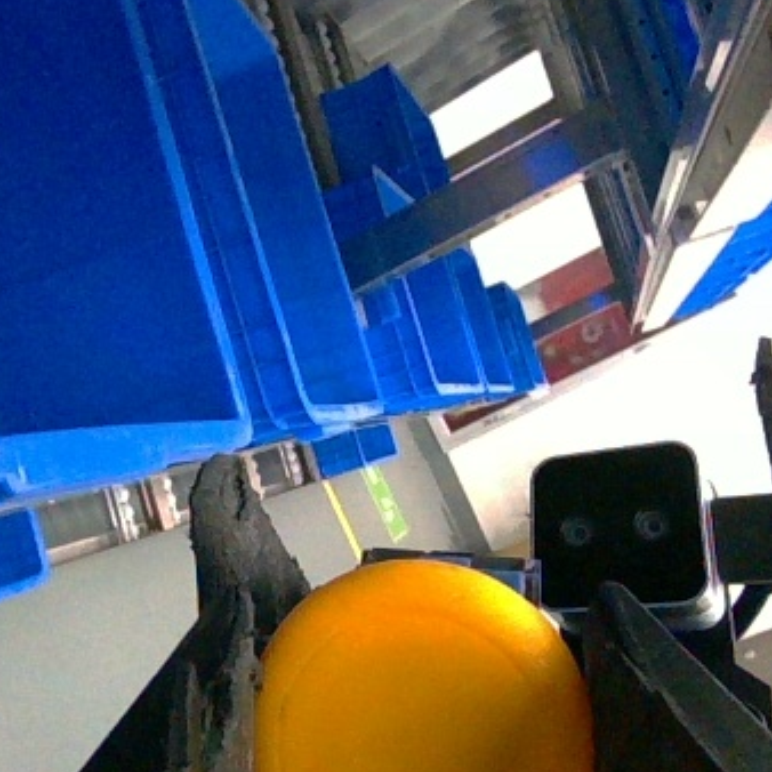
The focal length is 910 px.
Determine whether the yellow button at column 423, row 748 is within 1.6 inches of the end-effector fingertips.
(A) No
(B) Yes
B
